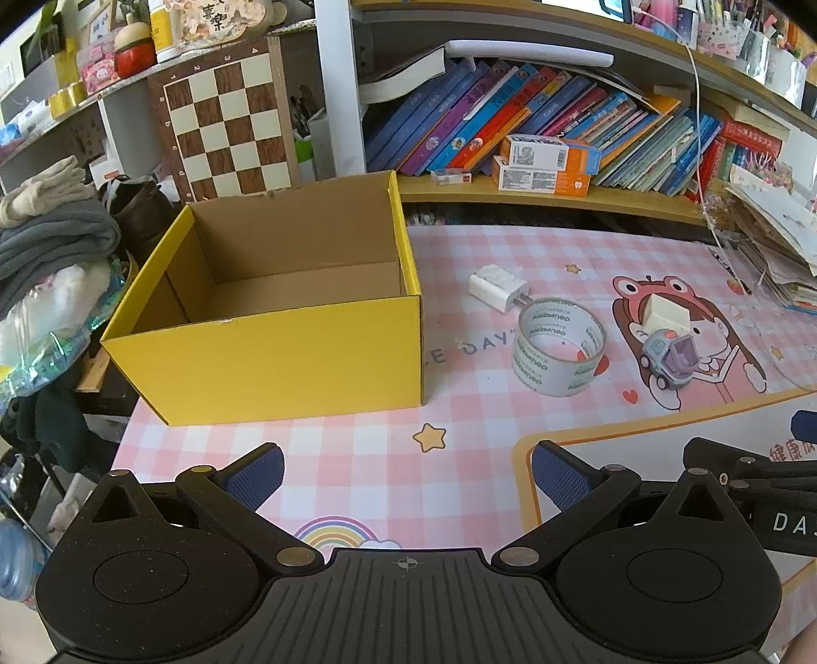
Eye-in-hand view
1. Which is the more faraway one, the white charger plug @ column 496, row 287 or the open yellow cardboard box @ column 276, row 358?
The white charger plug
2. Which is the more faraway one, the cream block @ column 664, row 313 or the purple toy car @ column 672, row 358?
The cream block
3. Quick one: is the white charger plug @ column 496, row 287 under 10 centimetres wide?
Yes
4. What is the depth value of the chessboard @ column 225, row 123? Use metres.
0.313 metres
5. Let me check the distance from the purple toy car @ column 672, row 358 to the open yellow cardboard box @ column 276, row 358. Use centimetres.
33.9 centimetres
